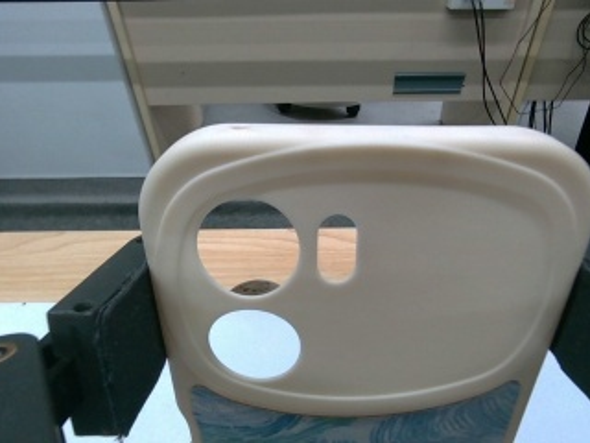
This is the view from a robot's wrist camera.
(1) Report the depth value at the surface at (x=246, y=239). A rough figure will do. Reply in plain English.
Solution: The distance from the camera to the surface at (x=246, y=239) comes out to 13 inches.
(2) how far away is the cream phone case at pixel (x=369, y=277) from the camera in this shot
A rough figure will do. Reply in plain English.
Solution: The image puts the cream phone case at pixel (x=369, y=277) at a depth of 3 inches.
